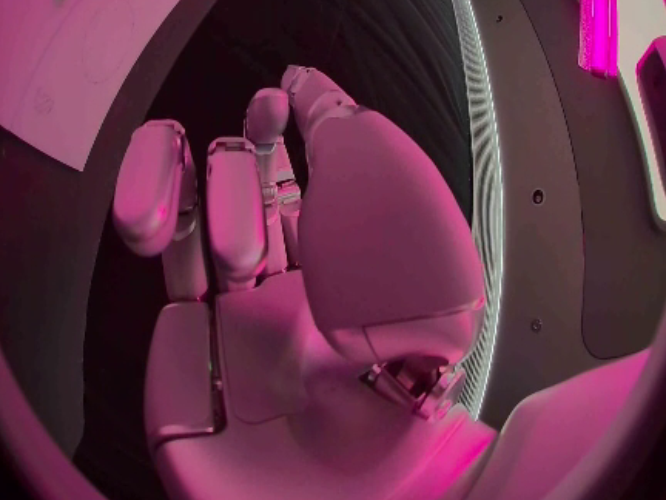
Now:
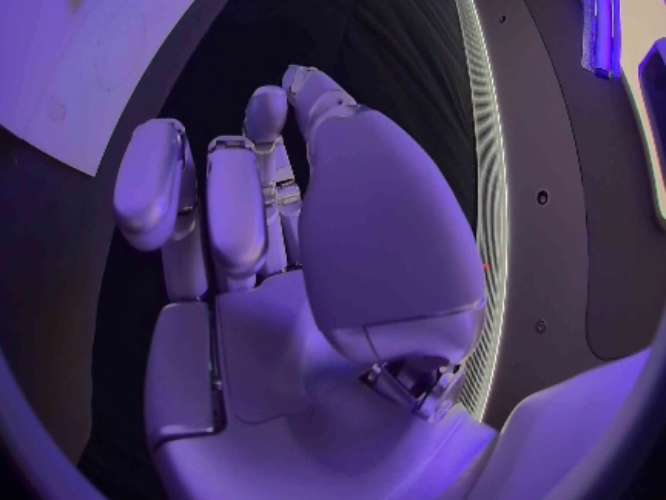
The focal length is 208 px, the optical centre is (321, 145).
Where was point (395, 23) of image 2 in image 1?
[391, 22]
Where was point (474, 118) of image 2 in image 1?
[469, 115]
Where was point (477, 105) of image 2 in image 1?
[472, 102]
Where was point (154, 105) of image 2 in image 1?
[144, 99]
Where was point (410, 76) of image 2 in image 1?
[406, 74]
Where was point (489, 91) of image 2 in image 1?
[484, 89]
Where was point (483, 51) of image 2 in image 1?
[478, 48]
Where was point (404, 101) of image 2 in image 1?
[399, 99]
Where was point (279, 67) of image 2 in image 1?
[274, 64]
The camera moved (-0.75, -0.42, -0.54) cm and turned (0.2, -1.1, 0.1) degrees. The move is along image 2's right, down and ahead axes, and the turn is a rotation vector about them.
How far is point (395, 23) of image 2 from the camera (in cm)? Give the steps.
In image 1: (391, 22)
Lens distortion: too large to triangulate
Estimated depth ~ 112.1 cm
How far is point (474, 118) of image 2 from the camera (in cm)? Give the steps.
In image 1: (469, 115)
Lens distortion: too large to triangulate
Estimated depth ~ 149.2 cm
